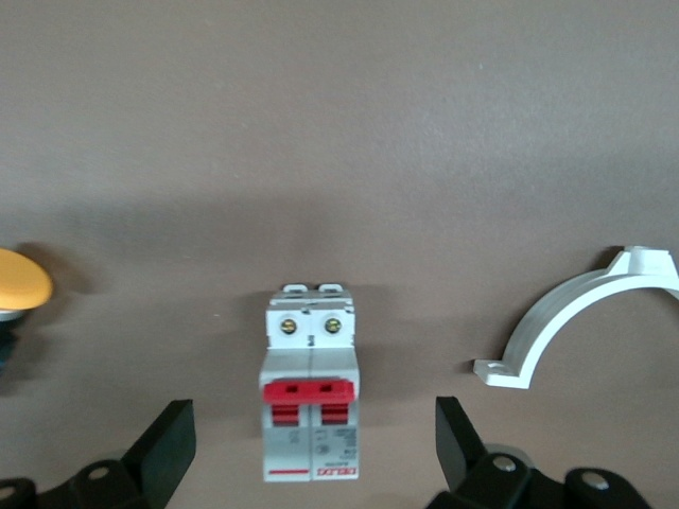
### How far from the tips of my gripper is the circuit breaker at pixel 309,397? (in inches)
1.0 inches.

